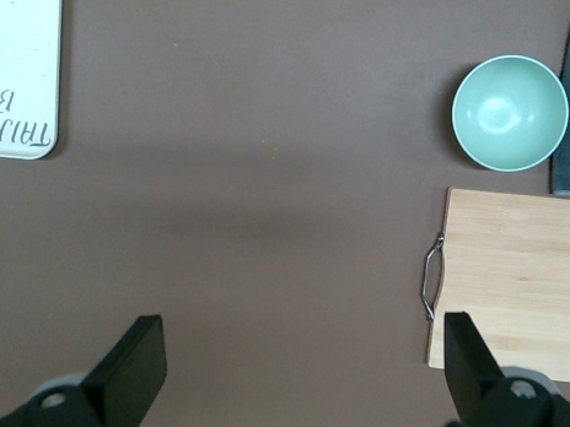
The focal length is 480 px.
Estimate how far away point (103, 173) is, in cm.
60.7
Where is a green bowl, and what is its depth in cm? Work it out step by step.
Pixel: (510, 112)
Opposite edges: (452, 113), (568, 113)
Size in the image = 568 - 452 = 116 px
Physical size ≈ 13.0 cm
Depth = focal length * physical size / size in the image = 480 * 13.0 / 116 = 53.8 cm
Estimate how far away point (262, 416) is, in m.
0.630
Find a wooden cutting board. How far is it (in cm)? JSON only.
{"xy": [543, 293], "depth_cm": 59.7}
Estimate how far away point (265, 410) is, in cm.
62.9
